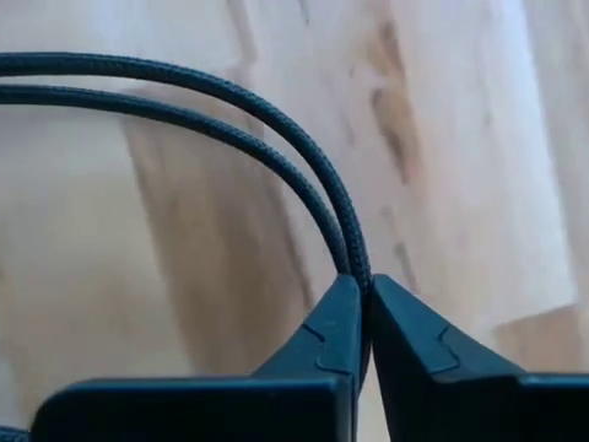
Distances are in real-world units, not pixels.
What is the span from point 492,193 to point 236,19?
0.101 metres

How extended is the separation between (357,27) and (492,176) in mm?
67

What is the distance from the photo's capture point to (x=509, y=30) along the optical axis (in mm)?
127

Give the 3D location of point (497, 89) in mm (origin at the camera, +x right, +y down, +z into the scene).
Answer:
(69, -45, 129)

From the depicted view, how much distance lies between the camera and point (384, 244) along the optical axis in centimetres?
13.1

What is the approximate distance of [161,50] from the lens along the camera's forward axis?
0.410 feet

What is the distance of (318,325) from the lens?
0.073 metres

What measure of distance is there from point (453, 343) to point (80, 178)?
0.381 ft

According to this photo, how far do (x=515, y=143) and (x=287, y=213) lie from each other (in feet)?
0.268

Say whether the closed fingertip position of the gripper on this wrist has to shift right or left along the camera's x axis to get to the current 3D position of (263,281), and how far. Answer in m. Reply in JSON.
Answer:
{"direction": "left", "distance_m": 0.031}

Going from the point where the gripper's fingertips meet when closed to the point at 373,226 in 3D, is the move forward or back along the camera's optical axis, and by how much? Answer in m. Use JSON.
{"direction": "forward", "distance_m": 0.023}

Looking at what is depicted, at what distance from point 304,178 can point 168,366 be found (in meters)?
0.076

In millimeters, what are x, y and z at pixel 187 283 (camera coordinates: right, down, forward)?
(-34, 20, 131)

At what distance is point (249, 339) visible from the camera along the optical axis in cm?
13.3

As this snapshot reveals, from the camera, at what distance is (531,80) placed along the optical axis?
0.422ft

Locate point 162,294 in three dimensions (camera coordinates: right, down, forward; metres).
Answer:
(-0.042, 0.023, 0.131)

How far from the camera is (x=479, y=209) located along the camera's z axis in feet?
0.431

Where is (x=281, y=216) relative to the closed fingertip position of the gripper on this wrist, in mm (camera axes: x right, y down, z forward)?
(-24, -20, 22)

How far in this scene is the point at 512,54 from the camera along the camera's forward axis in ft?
0.420

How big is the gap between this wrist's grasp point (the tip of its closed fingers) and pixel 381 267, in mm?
26

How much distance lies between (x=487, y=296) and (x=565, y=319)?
0.104ft

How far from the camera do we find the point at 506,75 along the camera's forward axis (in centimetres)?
12.8
